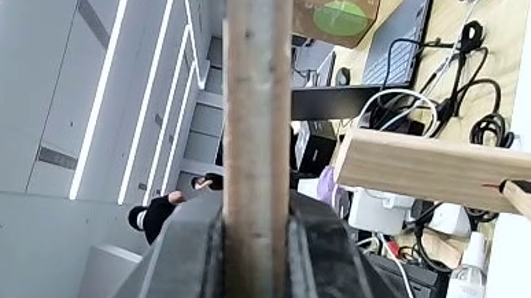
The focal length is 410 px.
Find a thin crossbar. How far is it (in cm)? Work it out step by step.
Position in the image: (255, 44)
Opposite edges: (224, 190), (288, 191)
Apparent size = √((288 - 224)² + (191 - 190)²) = 64 px
Real size ≈ 1.2 cm
Distance from the camera = focal length × real size / apparent size = 410 × 1.2 / 64 = 7.7 cm
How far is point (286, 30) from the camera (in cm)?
7.2
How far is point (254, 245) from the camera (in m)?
0.08
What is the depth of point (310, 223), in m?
0.08
